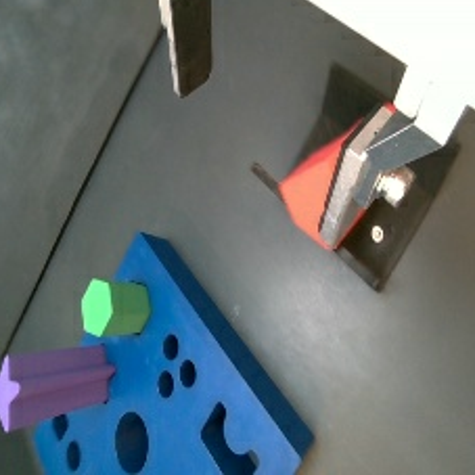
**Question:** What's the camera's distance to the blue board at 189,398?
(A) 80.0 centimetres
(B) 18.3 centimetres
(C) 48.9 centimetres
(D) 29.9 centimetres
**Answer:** (D) 29.9 centimetres

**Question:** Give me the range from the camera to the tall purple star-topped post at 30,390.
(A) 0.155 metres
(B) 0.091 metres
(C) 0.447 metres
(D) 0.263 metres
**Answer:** (D) 0.263 metres

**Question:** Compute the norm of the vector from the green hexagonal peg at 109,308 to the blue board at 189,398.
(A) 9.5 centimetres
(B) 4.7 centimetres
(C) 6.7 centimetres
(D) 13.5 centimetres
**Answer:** (A) 9.5 centimetres

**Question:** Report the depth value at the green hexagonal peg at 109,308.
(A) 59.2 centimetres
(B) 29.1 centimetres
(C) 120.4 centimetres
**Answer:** (B) 29.1 centimetres

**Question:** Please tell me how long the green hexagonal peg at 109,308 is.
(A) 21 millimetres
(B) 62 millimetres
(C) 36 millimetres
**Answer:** (B) 62 millimetres

